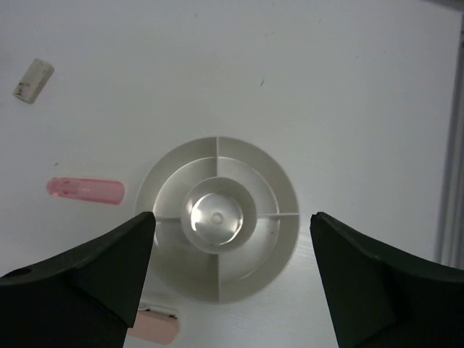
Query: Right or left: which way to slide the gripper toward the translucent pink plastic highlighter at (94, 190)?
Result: The translucent pink plastic highlighter at (94, 190) lies to the gripper's left.
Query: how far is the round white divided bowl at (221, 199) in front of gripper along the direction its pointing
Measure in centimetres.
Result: The forward distance from the fingertips along the tool axis to the round white divided bowl at (221, 199) is 6.0 centimetres.
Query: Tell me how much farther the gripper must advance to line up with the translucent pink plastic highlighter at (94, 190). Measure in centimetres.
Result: Along where the gripper points, the separation between its tips and the translucent pink plastic highlighter at (94, 190) is 12.5 centimetres.
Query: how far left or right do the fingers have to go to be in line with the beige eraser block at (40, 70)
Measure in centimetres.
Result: Relative to the jaws, the side-to-side position of the beige eraser block at (40, 70) is 23.7 centimetres left.
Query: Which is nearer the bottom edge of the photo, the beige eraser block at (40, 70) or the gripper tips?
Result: The gripper tips are closer to the bottom edge than the beige eraser block at (40, 70).
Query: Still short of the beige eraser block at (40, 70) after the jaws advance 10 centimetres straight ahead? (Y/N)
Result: Y
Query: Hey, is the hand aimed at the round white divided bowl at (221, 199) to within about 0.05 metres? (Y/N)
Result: N
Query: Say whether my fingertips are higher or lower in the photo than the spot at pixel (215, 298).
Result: The fingertips are higher in the photo.
